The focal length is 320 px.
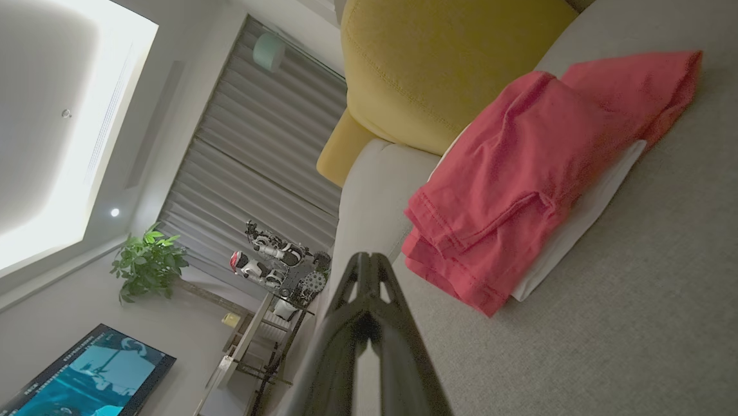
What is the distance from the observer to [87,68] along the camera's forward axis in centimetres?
238.3

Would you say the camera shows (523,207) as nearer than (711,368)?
No

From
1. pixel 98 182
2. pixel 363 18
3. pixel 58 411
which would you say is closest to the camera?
pixel 363 18

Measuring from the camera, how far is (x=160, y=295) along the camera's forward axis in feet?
10.498

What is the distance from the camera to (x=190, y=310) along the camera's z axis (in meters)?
3.244

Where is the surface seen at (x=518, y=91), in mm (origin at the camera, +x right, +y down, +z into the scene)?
(116, -89, 254)

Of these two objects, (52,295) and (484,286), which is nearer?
(484,286)

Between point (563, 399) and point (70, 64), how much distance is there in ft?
10.601

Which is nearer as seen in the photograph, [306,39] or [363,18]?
[363,18]

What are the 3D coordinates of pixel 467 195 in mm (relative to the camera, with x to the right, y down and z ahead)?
(75, -9, 244)

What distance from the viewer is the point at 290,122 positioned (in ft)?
12.172

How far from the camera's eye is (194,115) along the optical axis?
3556 mm

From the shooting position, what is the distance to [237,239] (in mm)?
3967

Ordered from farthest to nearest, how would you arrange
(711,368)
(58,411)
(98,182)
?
(98,182)
(58,411)
(711,368)

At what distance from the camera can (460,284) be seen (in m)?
0.234

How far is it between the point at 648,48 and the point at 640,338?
0.244 metres

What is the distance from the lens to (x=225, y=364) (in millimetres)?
2118

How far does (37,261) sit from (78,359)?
99.6 centimetres

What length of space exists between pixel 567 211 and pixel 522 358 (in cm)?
9.7

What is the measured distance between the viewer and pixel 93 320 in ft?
8.424

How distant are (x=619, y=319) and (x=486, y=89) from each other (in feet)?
1.649

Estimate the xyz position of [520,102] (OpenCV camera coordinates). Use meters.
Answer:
(0.107, -0.073, 0.230)

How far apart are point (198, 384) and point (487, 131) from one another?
3213mm
